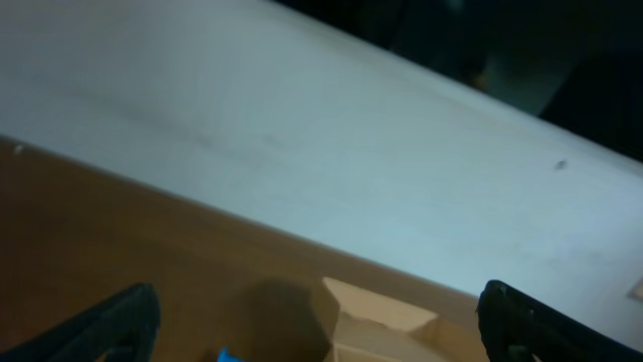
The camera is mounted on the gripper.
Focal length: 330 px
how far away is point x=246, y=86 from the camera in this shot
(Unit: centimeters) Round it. 57 centimeters
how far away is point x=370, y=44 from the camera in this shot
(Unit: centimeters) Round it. 55 centimeters
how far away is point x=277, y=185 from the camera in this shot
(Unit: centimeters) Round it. 63 centimeters
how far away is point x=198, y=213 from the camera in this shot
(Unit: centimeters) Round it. 61 centimeters
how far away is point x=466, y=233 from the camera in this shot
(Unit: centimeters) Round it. 68 centimeters
